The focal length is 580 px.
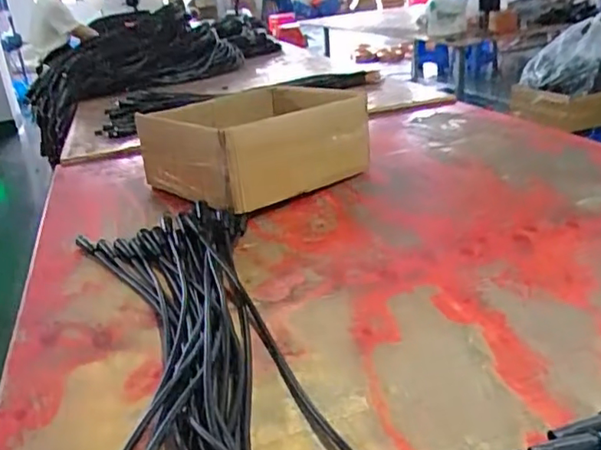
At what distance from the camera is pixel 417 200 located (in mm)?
1250

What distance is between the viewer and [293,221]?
112.6 cm

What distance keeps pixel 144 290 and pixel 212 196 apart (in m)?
0.326

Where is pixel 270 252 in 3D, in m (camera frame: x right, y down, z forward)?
(-0.053, 0.048, 1.003)

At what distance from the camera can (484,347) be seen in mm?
696

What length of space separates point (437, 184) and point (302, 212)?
34.5 cm

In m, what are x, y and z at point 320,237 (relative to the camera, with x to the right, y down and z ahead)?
(0.036, 0.023, 1.048)

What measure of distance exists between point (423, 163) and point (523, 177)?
0.234 m

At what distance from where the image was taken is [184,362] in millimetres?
681

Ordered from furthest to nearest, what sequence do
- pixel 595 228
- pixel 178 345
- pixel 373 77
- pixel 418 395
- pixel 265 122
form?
pixel 373 77, pixel 265 122, pixel 595 228, pixel 178 345, pixel 418 395

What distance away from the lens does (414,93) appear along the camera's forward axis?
7.202 feet

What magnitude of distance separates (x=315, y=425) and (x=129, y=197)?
93.5 cm

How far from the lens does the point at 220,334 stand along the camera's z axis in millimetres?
737

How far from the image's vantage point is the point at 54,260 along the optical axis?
1045 mm

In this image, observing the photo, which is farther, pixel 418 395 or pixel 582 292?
pixel 582 292

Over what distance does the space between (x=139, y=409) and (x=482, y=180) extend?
3.065 ft

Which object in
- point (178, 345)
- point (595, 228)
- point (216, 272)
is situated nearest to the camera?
point (178, 345)

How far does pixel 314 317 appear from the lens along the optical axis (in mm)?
799

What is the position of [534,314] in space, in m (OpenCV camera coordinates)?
(0.310, 0.120, 0.783)

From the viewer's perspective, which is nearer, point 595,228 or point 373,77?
point 595,228

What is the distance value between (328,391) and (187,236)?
47.5 cm

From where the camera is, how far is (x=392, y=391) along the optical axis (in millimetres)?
640

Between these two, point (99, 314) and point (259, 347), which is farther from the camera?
point (99, 314)
